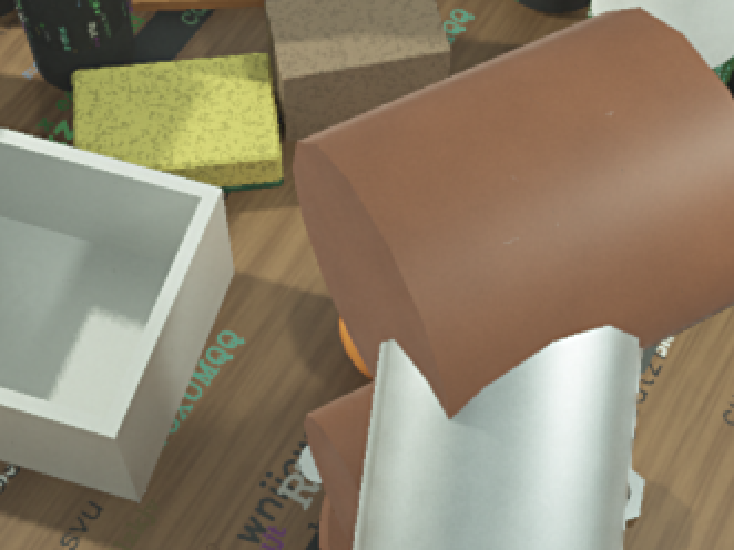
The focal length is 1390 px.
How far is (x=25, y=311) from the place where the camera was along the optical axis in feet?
2.439

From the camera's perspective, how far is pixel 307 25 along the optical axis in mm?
759

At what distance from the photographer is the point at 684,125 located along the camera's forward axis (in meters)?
0.355

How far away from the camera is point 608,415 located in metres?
0.360

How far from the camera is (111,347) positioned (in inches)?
28.91

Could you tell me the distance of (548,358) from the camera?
0.352 meters

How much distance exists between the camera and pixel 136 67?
30.71 inches

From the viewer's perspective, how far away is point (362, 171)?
0.347 m
